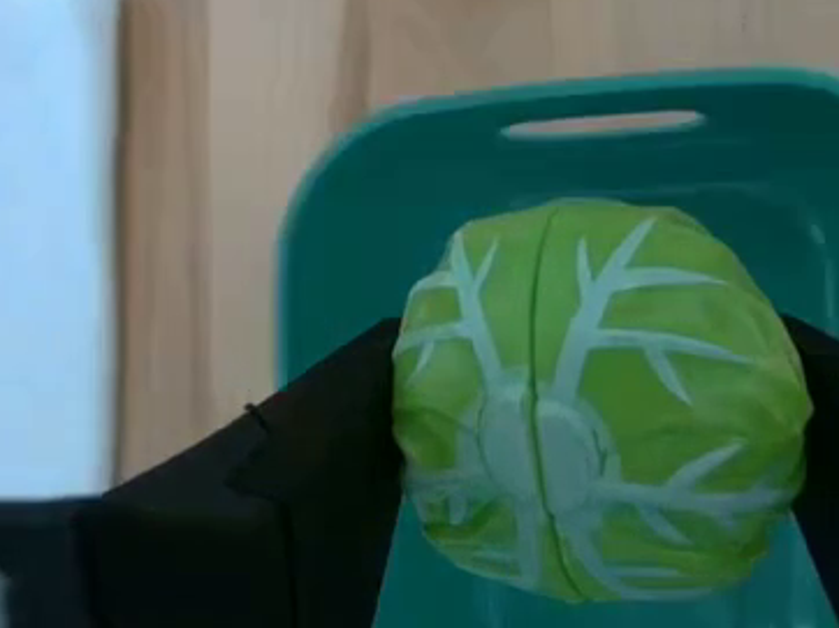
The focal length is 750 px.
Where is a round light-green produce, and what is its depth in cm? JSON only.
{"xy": [606, 409], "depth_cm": 7.4}
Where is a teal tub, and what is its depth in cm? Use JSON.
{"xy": [775, 149], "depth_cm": 13.4}
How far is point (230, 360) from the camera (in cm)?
19.5
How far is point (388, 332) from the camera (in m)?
0.096
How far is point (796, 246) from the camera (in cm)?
15.3
